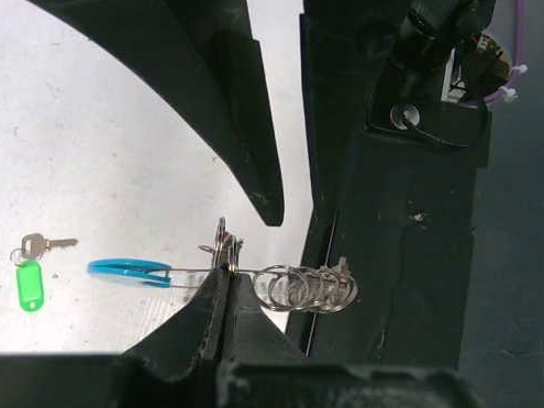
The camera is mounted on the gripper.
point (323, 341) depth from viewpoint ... 15.3 inches
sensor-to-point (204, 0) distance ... 3.4 inches
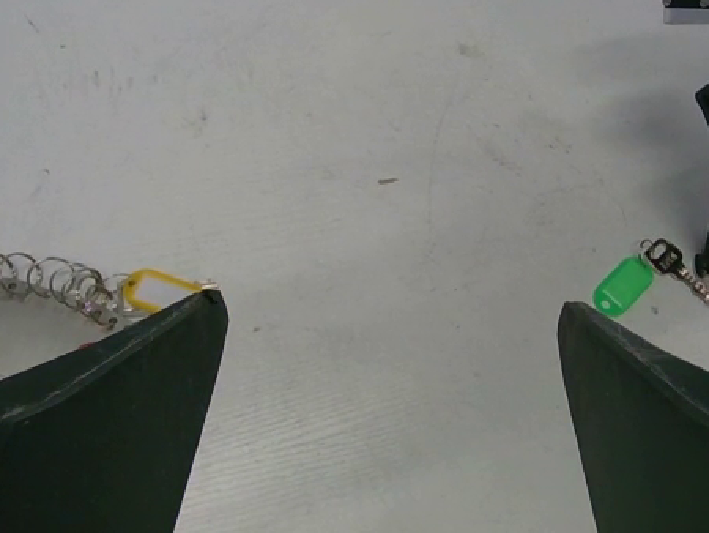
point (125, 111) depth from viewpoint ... 15.6 inches
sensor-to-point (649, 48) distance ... 18.0 inches
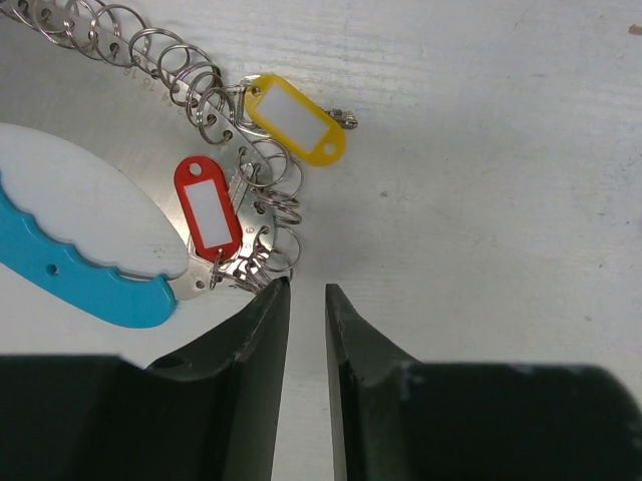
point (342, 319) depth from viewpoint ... 4.1 inches
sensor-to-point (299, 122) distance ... 6.8 inches
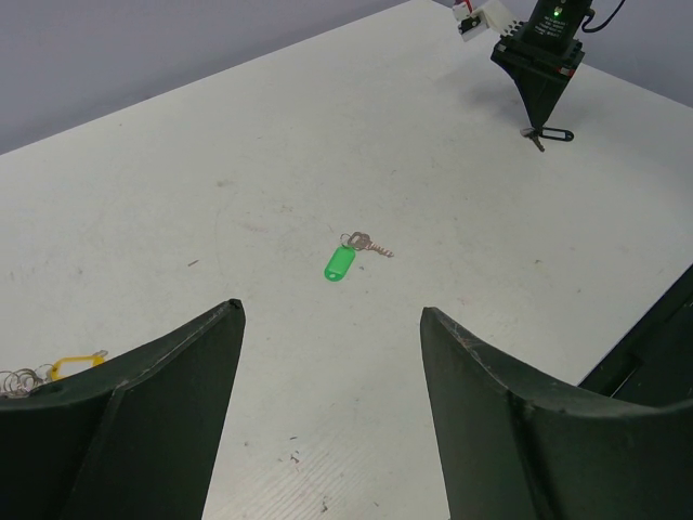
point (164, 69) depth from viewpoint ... 26.6 inches
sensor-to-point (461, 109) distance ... 24.8 inches
